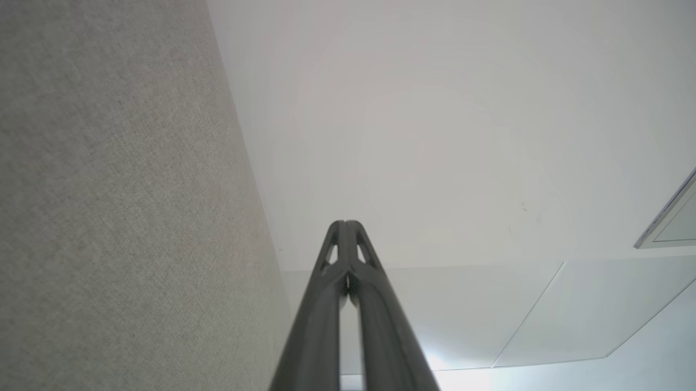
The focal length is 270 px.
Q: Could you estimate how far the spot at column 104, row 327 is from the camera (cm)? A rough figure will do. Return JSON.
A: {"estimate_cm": 14}
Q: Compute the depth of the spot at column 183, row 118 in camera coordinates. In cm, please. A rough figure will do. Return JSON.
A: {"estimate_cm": 22}
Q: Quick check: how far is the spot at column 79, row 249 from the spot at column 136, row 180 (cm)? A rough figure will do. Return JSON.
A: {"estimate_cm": 5}
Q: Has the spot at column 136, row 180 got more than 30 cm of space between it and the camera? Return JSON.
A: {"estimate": false}
